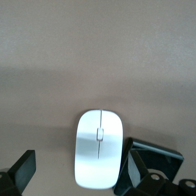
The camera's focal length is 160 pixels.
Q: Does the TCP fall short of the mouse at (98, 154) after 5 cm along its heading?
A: No.
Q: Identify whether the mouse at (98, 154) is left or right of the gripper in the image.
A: Right.
